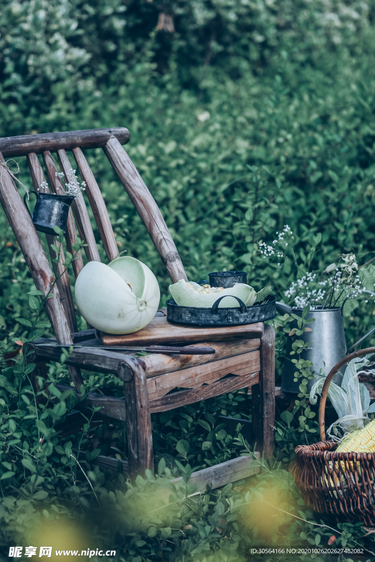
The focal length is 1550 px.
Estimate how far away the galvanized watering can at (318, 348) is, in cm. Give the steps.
Edge pixels: (296, 308), (296, 393)
True size ≈ 20.3 cm
Size in the image = 393 − 308 = 85 px
Depth = focal length × true size ÷ size in the image = 1550 × 20.3 ÷ 85 = 370.2 cm
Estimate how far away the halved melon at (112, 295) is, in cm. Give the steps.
Edge pixels: (75, 294), (159, 294)
True size ≈ 18.5 cm
Size in the image = 159 − 75 = 84 px
Depth = focal length × true size ÷ size in the image = 1550 × 18.5 ÷ 84 = 341.4 cm
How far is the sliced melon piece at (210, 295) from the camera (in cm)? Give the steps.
Edge pixels: (169, 291), (256, 297)
True size ≈ 19.3 cm
Size in the image = √((256 − 169)² + (297 − 291)²) = 87 px
Depth = focal length × true size ÷ size in the image = 1550 × 19.3 ÷ 87 = 343.9 cm
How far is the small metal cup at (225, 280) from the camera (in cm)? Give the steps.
Edge pixels: (209, 281), (246, 278)
True size ≈ 8.6 cm
Size in the image = √((246 − 209)² + (281 − 278)²) = 37 px
Depth = focal length × true size ÷ size in the image = 1550 × 8.6 ÷ 37 = 360.3 cm
